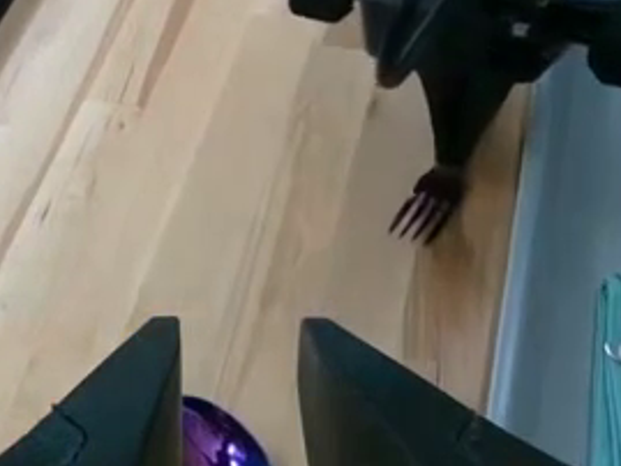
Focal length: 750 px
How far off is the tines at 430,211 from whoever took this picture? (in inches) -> Approximately 16 inches.
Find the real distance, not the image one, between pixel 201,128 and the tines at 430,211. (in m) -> Approximately 0.14 meters.
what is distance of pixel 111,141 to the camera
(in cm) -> Approximately 45 centimeters.
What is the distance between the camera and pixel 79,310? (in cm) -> Approximately 39 centimeters.
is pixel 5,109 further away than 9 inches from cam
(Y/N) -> Y.
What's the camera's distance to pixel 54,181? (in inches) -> Approximately 17 inches.
